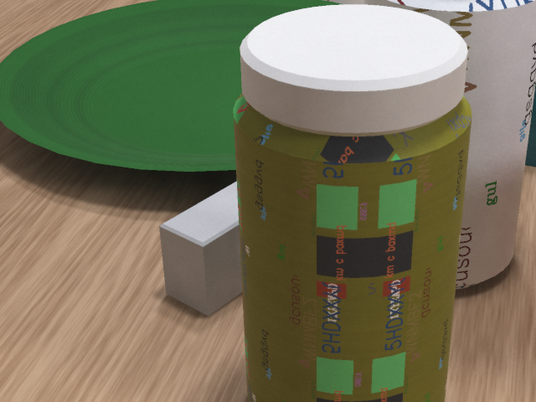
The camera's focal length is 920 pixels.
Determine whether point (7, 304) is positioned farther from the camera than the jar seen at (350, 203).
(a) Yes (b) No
(a) Yes
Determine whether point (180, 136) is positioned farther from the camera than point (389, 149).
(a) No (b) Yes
(b) Yes
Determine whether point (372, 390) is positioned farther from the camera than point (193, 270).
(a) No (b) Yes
(a) No
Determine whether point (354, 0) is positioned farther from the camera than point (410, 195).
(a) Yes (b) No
(a) Yes
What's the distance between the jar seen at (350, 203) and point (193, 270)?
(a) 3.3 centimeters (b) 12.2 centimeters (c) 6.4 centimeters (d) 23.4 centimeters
(b) 12.2 centimeters
